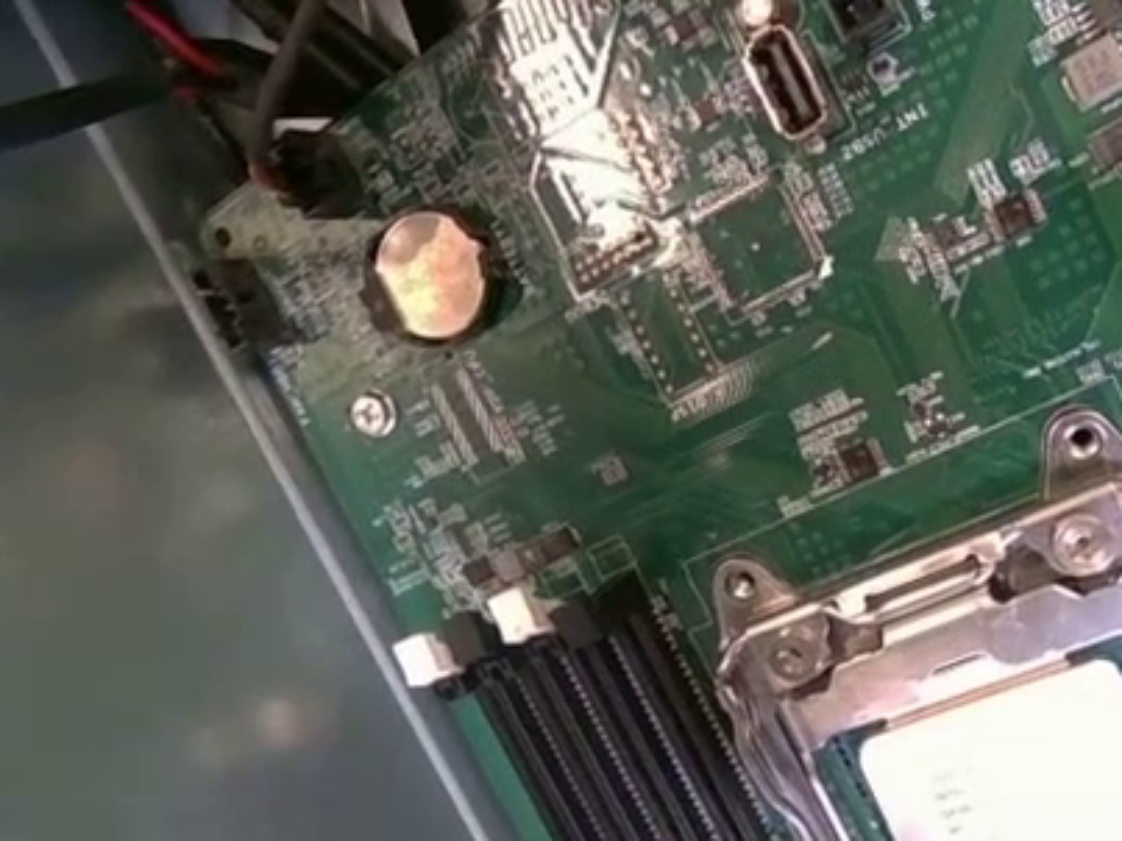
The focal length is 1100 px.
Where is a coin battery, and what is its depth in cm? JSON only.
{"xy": [427, 274], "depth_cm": 17.4}
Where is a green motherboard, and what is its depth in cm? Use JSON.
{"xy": [920, 310], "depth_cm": 15.7}
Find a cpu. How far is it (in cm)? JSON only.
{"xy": [1045, 795], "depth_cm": 16.3}
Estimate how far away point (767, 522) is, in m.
0.173
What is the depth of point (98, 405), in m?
0.162
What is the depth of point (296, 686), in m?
0.176
